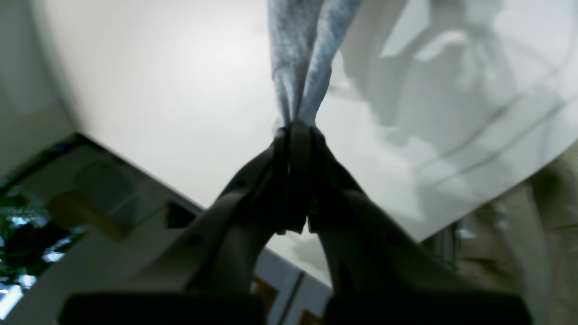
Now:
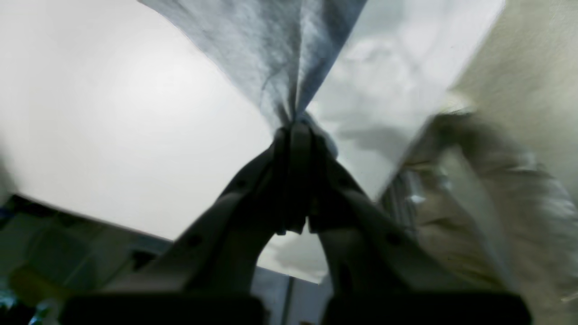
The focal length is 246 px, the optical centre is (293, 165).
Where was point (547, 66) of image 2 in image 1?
out of view
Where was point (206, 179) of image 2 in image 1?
hidden
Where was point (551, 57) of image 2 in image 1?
out of view
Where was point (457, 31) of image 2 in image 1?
out of view
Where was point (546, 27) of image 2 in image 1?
out of view
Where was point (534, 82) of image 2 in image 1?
out of view
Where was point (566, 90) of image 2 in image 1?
out of view
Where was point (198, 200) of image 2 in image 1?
hidden
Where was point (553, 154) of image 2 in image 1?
out of view
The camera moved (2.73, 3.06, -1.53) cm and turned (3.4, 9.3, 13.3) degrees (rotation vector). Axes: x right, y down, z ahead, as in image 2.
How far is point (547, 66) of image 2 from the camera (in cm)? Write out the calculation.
Match in image 1: out of view, so can't triangulate
Depth by eye ≈ 90.5 cm
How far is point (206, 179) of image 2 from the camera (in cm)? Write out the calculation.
Match in image 1: hidden, so can't triangulate
Depth by eye ≈ 44.1 cm
